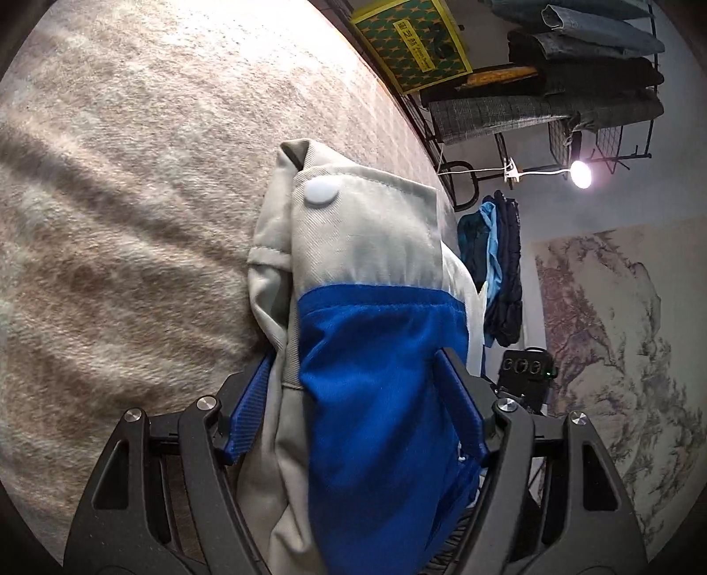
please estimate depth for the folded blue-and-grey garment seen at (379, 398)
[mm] Approximately 96 mm
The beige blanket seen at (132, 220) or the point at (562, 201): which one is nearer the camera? The beige blanket seen at (132, 220)
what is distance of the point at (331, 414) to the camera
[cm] Approximately 8.4 cm
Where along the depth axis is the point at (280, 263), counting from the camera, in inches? Approximately 4.4 in
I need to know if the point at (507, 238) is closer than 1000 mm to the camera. Yes
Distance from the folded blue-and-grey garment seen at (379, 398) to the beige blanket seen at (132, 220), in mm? Approximately 114 mm
